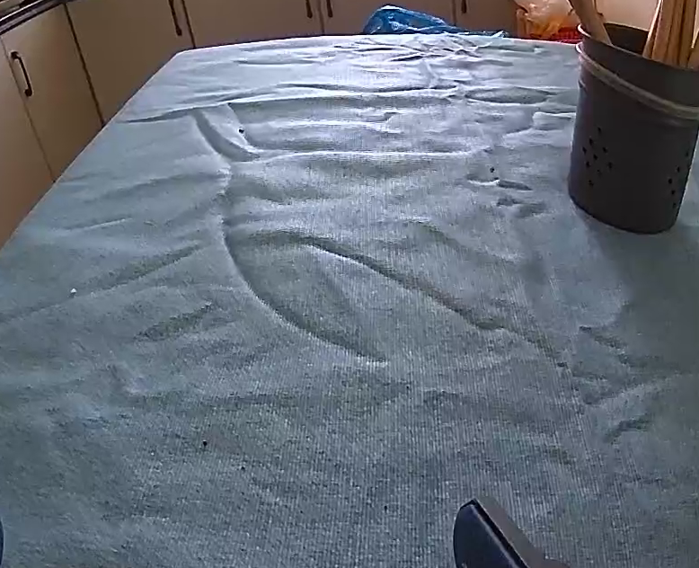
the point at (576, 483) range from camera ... 17.3 centimetres.
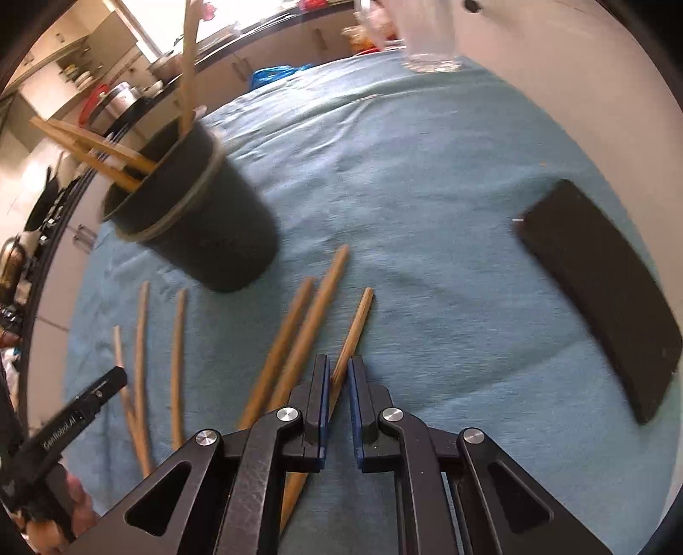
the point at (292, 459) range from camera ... 6.6 centimetres.
